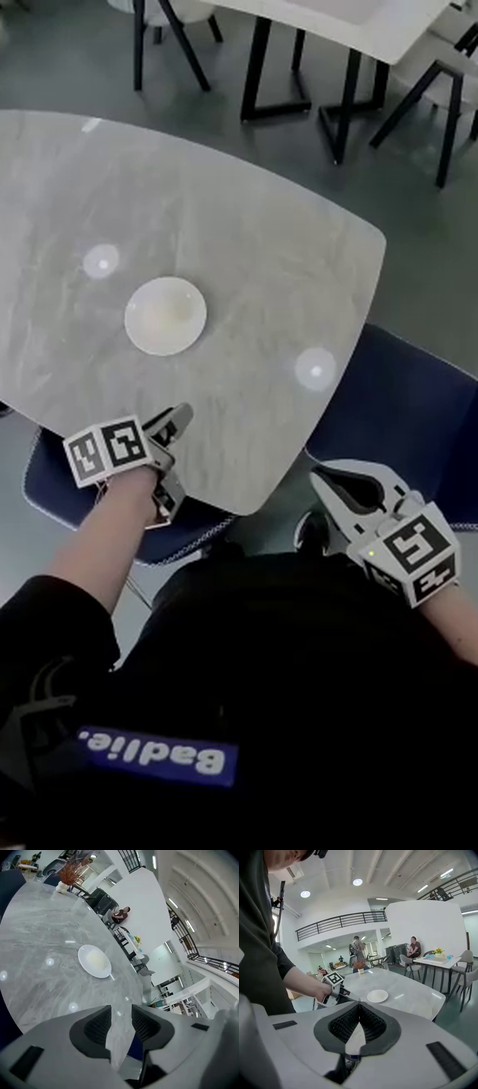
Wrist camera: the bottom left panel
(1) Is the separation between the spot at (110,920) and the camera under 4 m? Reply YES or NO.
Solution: YES
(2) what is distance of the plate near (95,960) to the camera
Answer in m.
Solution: 0.28 m
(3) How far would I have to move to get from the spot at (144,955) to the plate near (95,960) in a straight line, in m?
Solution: 2.15 m
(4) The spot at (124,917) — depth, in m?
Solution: 2.38 m
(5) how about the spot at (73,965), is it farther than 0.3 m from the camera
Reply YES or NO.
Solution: NO
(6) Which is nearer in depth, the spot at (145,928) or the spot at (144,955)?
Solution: the spot at (144,955)
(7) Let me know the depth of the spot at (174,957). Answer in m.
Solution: 4.25 m
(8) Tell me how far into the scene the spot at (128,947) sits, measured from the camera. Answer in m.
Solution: 3.23 m
